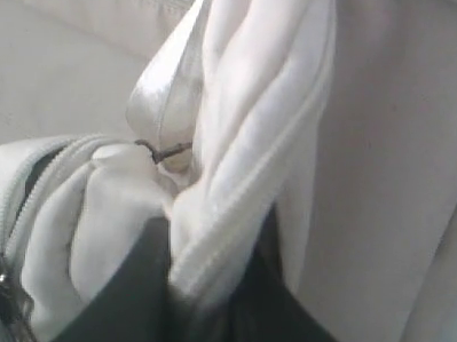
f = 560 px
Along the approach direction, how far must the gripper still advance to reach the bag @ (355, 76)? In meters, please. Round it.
about 0.08 meters
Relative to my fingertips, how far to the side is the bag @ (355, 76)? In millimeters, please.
right by 54 millimeters
